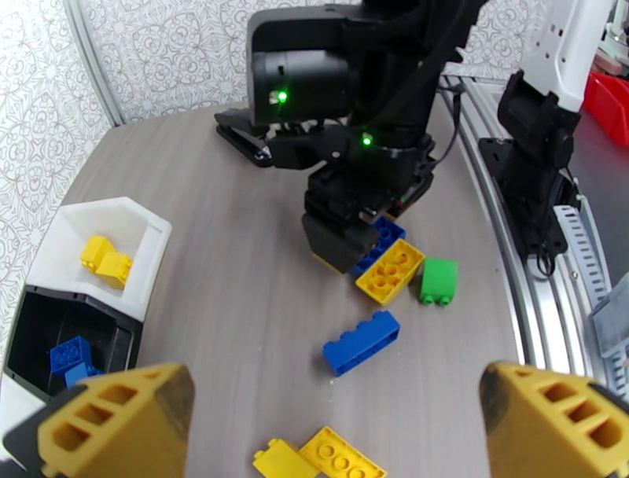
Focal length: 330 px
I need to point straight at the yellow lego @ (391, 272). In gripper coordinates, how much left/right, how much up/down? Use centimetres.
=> It's 5.5 cm to the right and 8.9 cm down in the gripper's frame.
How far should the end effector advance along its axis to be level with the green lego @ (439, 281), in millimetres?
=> Approx. 165 mm.
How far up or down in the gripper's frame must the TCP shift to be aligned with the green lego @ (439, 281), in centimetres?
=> The gripper's vertical error to the green lego @ (439, 281), expressed in its own frame, is 8.3 cm down.
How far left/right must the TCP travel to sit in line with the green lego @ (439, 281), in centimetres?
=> Something like 9.5 cm to the right.
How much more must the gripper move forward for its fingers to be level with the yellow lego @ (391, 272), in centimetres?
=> I'd say 18.9 cm.
